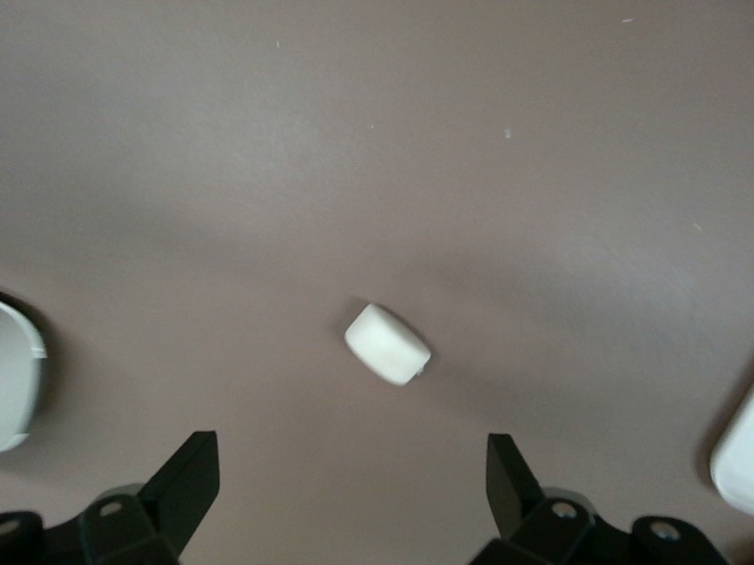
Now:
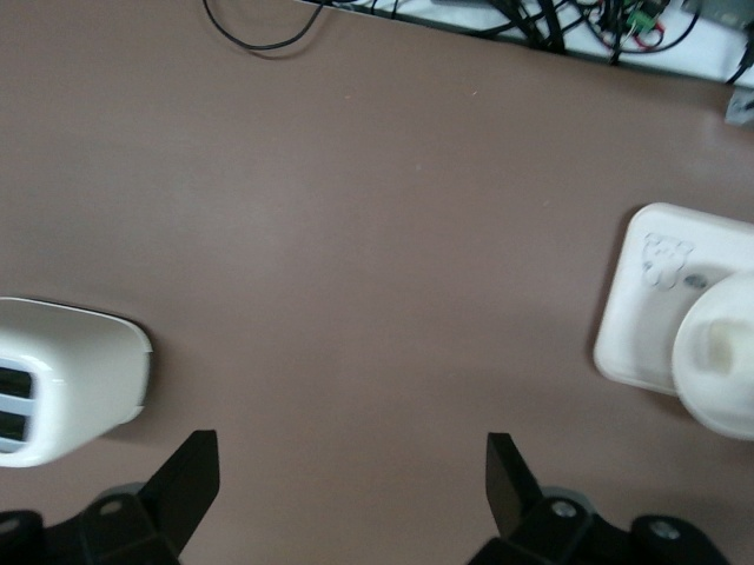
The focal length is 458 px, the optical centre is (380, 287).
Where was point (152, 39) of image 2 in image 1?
out of view
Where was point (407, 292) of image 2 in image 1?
[452, 328]
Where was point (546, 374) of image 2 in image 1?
[631, 476]
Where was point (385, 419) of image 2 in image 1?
[387, 501]
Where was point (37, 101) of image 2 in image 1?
out of view
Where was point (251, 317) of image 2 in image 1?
[207, 326]
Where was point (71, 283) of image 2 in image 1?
out of view
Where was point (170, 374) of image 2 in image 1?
[75, 390]
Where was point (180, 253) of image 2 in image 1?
[106, 209]
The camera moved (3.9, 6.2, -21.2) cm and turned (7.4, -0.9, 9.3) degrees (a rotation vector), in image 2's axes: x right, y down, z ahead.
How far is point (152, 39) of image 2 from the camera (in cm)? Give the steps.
In image 1: out of view, so can't triangulate
Depth ≈ 56.0 cm
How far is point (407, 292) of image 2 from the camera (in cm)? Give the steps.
In image 1: (452, 328)
Lens distortion: small
Without the rotation = (452, 328) rotated by (-7.4, 0.9, -9.3) degrees = (471, 375)
Shift in y = 375 - 292 = 83 px
Pixels from centre = 375 - 287 = 88 px
Depth = (focal length * move down - pixels from centre * move ahead) / shift = (458 * 6.2 - 88 * (-21.2)) / 83 = (2839.6 - (-1865.6)) / 83 = 4705.2 / 83 = 56.7 cm
